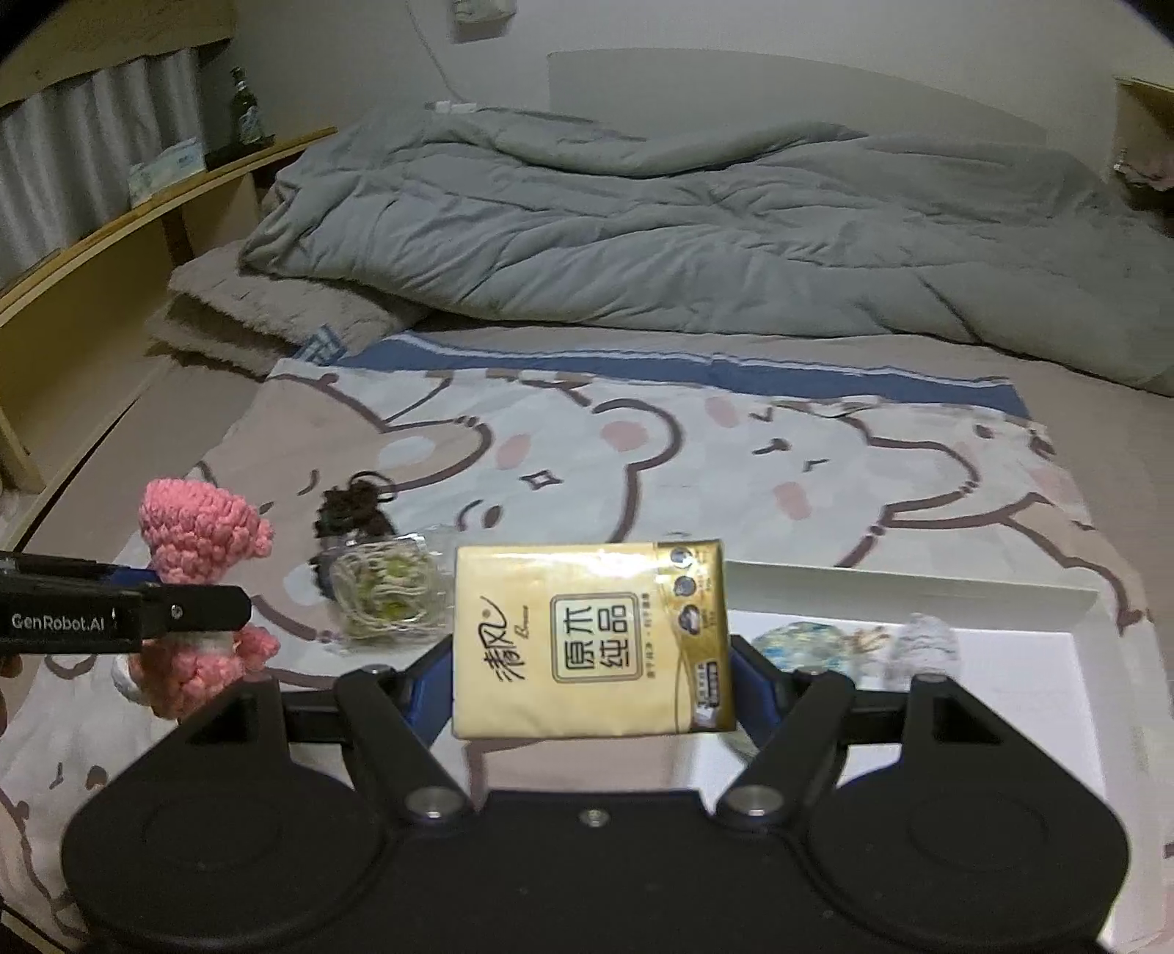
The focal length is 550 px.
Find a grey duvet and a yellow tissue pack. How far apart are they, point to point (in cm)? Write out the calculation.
Grey duvet: at (808, 230), depth ≈ 68.9 cm
Yellow tissue pack: at (569, 641), depth ≈ 11.9 cm
Offset in the image plane ≈ 54.4 cm
Depth offset = 68.9 − 11.9 = 57.0 cm
Distance = √(offset in the image plane² + depth offset²) = √(54.4² + 57.0²) = 78.8 cm
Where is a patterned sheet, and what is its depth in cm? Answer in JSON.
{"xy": [503, 455], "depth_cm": 51.4}
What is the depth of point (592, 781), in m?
0.29
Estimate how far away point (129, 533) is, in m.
0.48
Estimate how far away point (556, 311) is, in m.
0.72
